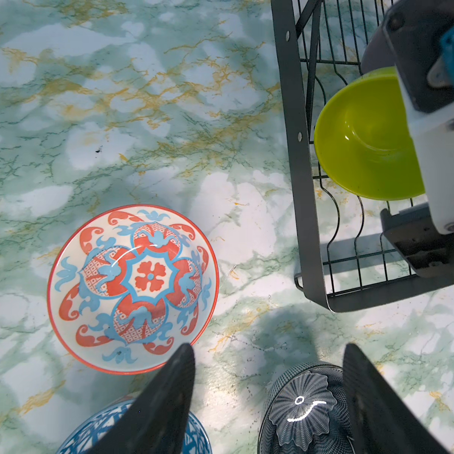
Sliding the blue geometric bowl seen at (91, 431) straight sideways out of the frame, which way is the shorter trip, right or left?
Left.
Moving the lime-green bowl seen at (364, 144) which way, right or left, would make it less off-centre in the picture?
Left.
